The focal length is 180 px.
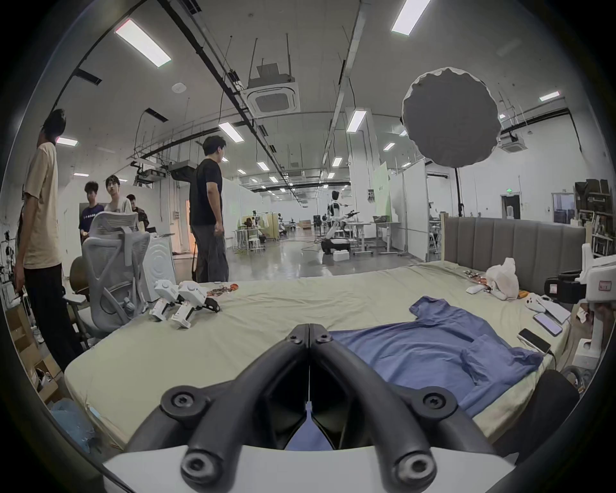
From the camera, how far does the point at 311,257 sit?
434.6 cm

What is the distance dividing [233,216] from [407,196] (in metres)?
6.342

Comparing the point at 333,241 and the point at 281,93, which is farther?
the point at 333,241

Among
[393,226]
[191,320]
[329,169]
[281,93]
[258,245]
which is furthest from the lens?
[329,169]

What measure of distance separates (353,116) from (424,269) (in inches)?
168.24

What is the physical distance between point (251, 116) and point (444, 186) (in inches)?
378.14

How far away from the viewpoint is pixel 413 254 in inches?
126.73

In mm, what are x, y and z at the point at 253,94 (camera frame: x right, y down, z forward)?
(-985, -2758, 2438)

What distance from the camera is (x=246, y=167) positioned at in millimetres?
7484

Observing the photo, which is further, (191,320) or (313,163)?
(313,163)

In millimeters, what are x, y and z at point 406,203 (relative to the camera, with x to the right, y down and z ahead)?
(2041, -890, 3365)

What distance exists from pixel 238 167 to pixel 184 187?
2605 millimetres

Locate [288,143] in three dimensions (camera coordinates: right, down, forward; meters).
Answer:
(-0.906, -4.787, 7.579)

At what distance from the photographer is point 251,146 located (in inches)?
261.71

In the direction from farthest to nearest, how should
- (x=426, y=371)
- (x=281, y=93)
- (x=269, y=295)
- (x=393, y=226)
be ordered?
(x=393, y=226) > (x=281, y=93) > (x=269, y=295) > (x=426, y=371)

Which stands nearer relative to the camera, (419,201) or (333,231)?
(419,201)

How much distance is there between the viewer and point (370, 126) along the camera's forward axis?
5.611 m

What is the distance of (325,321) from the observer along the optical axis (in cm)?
64.8

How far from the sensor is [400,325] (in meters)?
0.528

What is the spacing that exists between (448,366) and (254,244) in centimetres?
596.8

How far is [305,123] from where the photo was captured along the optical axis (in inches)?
245.98

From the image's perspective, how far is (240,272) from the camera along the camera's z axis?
11.456 feet

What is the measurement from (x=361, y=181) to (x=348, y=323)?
6151mm
